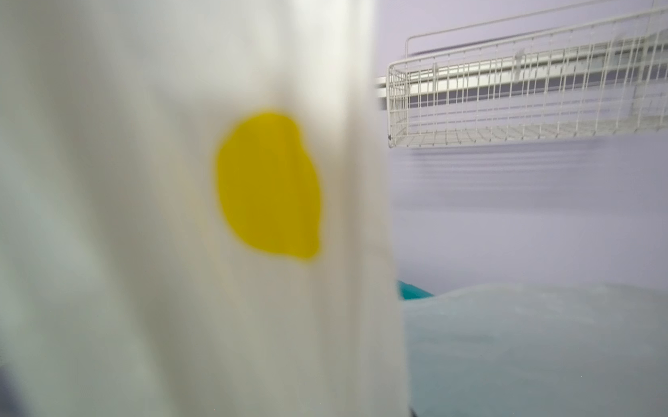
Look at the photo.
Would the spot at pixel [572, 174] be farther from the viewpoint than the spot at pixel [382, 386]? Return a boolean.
True
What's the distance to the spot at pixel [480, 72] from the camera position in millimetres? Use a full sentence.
Looking through the camera, the spot at pixel [480, 72] is about 382 mm away.
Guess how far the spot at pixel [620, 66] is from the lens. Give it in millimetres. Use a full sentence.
Looking through the camera, the spot at pixel [620, 66] is about 340 mm away.
